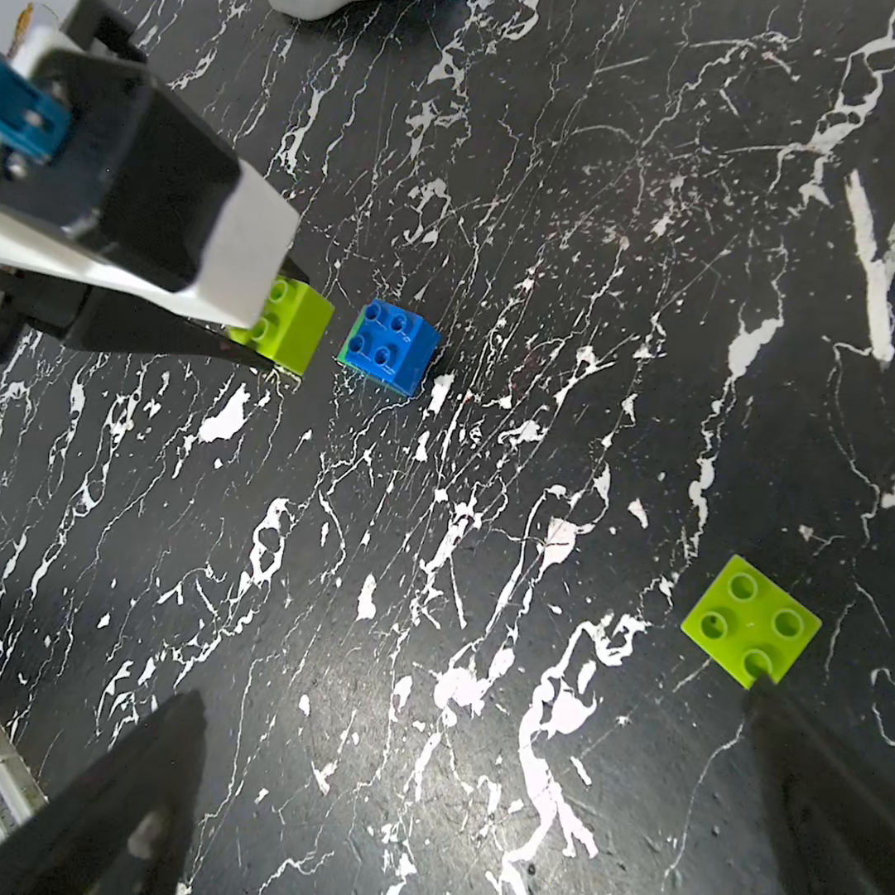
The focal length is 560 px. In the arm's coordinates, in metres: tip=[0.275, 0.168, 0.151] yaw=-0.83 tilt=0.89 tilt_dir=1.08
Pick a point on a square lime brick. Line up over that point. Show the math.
Square lime brick: at (748, 623)
Spot straight below the gripper: (620, 671)
Offset right in the image ≈ 0.047 m
Offset up in the image ≈ 0.016 m
Image right, in the arm's axes = (cos(yaw), sin(yaw)) = (cos(-0.83), sin(-0.83)) = (0.675, -0.738)
Image up, in the arm's axes = (-sin(yaw), cos(yaw)) = (0.738, 0.675)
Move = offset right × image right + offset up × image up = 0.047 × (0.675, -0.738) + 0.016 × (0.738, 0.675) = (0.044, -0.024) m
Target = tip + move = (0.275, 0.168) + (0.044, -0.024) = (0.319, 0.144) m
Length of the move = √(0.044² + (-0.024)²) = 0.050 m
Lined up to begin with (within 0.02 m)? 0.050 ≥ 0.02, so no
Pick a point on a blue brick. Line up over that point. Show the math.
Blue brick: at (389, 348)
Spot straight below the gripper: (620, 671)
Offset right in the image ≈ -0.097 m
Offset up in the image ≈ 0.134 m
Image right, in the arm's axes = (cos(yaw), sin(yaw)) = (cos(-0.83), sin(-0.83)) = (0.675, -0.738)
Image up, in the arm's axes = (-sin(yaw), cos(yaw)) = (0.738, 0.675)
Move = offset right × image right + offset up × image up = -0.097 × (0.675, -0.738) + 0.134 × (0.738, 0.675) = (0.033, 0.162) m
Target = tip + move = (0.275, 0.168) + (0.033, 0.162) = (0.308, 0.330) m
Length of the move = √(0.033² + 0.162²) = 0.165 m
Lined up to begin with (within 0.02 m)? 0.165 ≥ 0.02, so no
